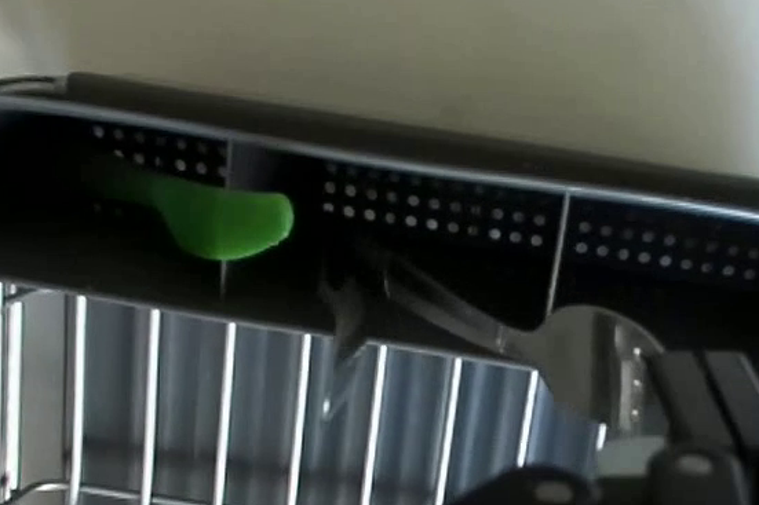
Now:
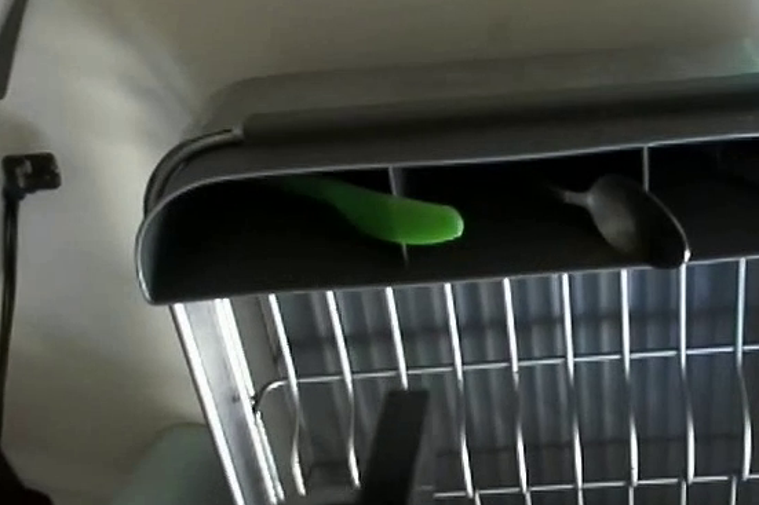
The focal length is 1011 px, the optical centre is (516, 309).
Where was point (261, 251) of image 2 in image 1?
[50, 248]
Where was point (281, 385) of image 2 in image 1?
[58, 490]
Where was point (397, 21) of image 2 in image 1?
[331, 84]
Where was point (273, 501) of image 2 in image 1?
out of view
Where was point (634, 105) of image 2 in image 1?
[567, 162]
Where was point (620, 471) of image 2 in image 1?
out of view
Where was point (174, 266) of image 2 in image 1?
out of view
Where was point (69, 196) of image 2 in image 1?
out of view
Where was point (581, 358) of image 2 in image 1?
out of view
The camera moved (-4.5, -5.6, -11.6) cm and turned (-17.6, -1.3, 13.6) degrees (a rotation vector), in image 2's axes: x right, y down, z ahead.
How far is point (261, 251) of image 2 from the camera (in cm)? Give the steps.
Same point in image 1: (50, 248)
Lens distortion: small
Without the rotation = (50, 248) rotated by (17.6, 1.3, -13.6) degrees = (16, 43)
Shift in x = 16 − 261 = -245 px
Pixels from centre = 16 − 516 = -500 px
Depth = (focal length × move right − pixels from centre × move ahead) / shift = (1011 × (-4.5) − (-500) × (-11.6)) / (-245) = (-4549.5 − 5800) / (-245) = -10349.5 / (-245) = 42.2 cm
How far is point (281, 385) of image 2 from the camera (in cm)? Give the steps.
Same point in image 1: (58, 490)
Lens distortion: small
Without the rotation = (58, 490) rotated by (17.6, 1.3, -13.6) degrees = (113, 277)
Shift in x = 113 − 281 = -168 px
Pixels from centre = 113 − 516 = -403 px
Depth = (focal length × move right − pixels from centre × move ahead) / shift = (1011 × (-4.5) − (-403) × (-11.6)) / (-168) = (-4549.5 − 4674.8) / (-168) = -9224.3 / (-168) = 54.9 cm
